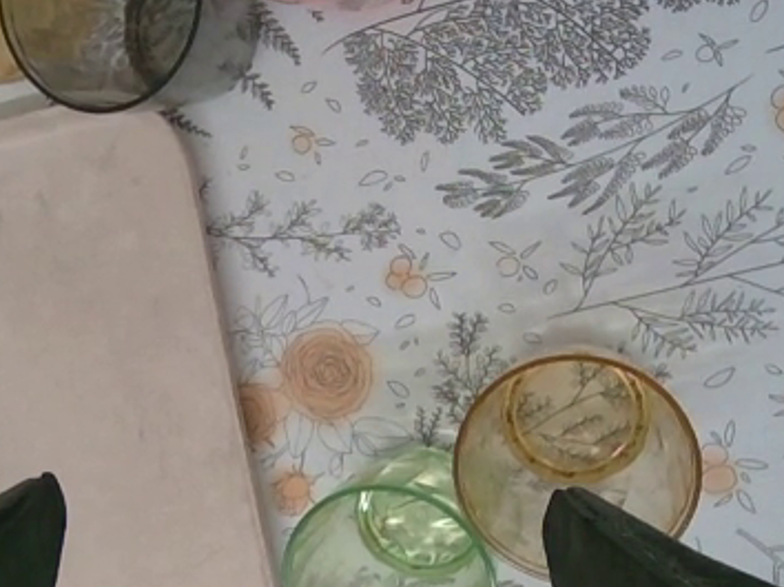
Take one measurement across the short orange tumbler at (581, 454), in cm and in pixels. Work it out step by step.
True size ≈ 7.2 cm
Edge pixels: (458, 493), (688, 422)
Apparent size = √((688 − 458)² + (493 − 422)²) = 241 px
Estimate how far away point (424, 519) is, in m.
0.305
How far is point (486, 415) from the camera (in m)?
0.294
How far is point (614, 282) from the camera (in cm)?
32.3
